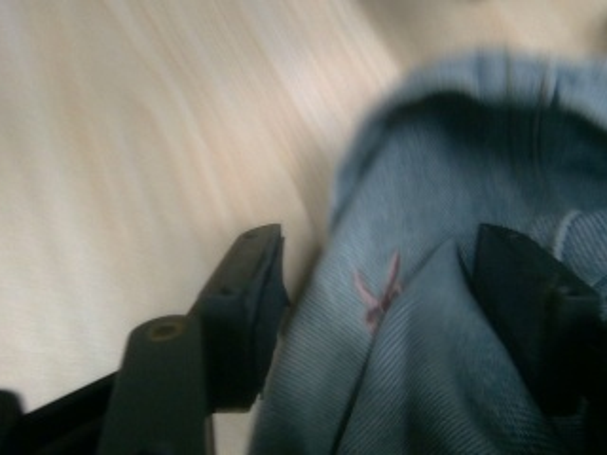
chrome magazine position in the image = chrome magazine not found
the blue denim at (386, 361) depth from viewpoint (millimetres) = 91
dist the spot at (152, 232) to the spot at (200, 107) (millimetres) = 42
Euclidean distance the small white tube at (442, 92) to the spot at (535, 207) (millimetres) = can't see any small white tube
